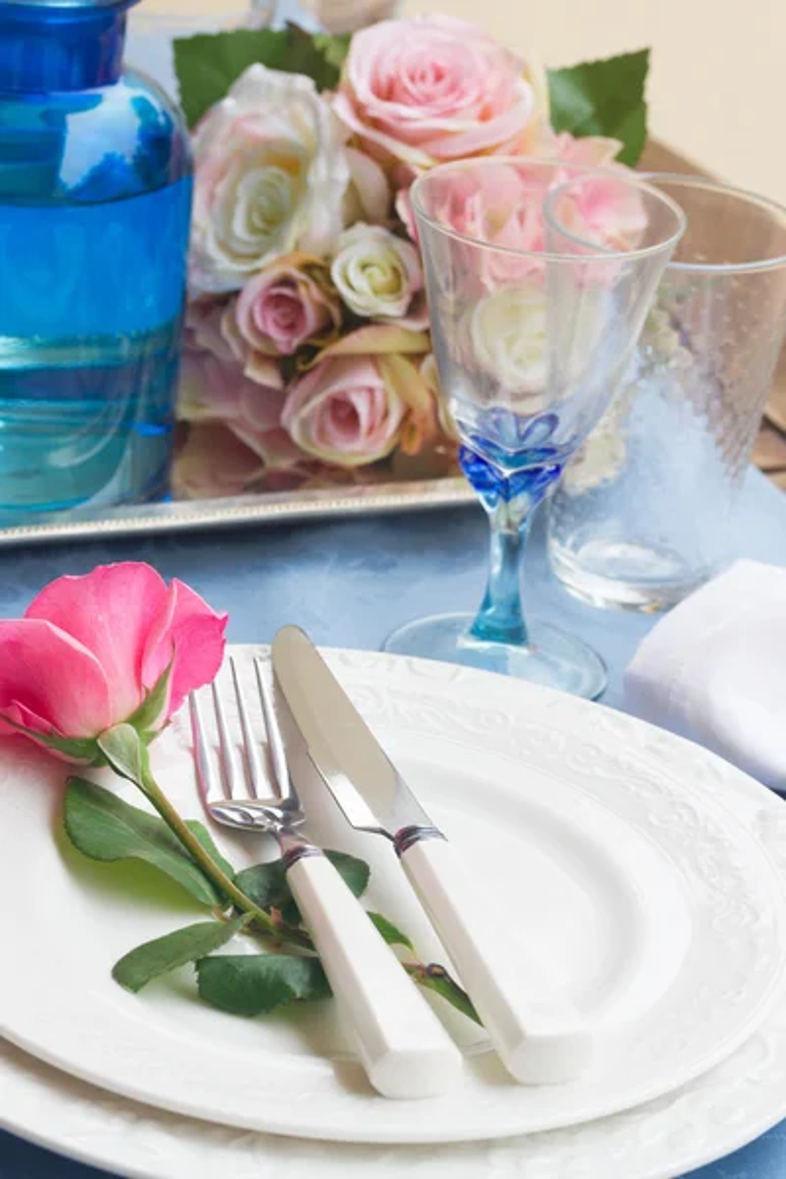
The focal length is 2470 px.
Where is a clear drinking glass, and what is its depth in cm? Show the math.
Pixel: (531, 362)
Opposite edges: (500, 669), (547, 162)
Apparent span = sqrt((547 - 500)^2 + (669 - 162)^2) = 509 px
Physical span: about 16.8 cm
Distance from the camera = focal length * physical span / apparent span = 2470 * 16.8 / 509 = 81.5 cm
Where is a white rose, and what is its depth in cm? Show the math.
Pixel: (264, 179)
Opposite edges: (230, 289), (297, 75)
Apparent span = sqrt((297 - 230)^2 + (289 - 75)^2) = 224 px
Physical span: about 8.4 cm
Distance from the camera = focal length * physical span / apparent span = 2470 * 8.4 / 224 = 92.6 cm
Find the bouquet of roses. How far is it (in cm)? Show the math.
Pixel: (344, 232)
Opposite edges: (203, 496), (458, 20)
Apparent span = sqrt((458 - 203)^2 + (496 - 20)^2) = 540 px
Physical span: about 20.2 cm
Distance from the camera = focal length * physical span / apparent span = 2470 * 20.2 / 540 = 92.4 cm
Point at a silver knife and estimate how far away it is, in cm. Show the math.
Pixel: (435, 875)
Opposite edges: (274, 639), (568, 1079)
Apparent span = sqrt((568 - 274)^2 + (1079 - 639)^2) = 529 px
Physical span: about 13.6 cm
Distance from the camera = focal length * physical span / apparent span = 2470 * 13.6 / 529 = 63.5 cm
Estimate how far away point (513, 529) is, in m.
0.844
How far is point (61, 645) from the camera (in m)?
0.674
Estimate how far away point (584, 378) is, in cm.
80.9
